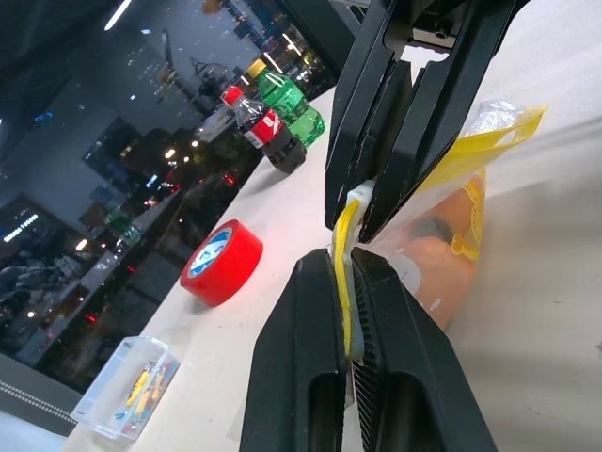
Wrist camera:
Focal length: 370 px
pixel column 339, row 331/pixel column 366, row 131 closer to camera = Pixel column 339, row 331
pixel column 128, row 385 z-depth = 448 millimetres
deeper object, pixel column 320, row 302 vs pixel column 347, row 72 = Pixel column 347, row 72
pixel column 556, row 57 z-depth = 286 millimetres
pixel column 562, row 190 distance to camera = 205 millimetres
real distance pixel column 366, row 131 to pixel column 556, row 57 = 280 millimetres
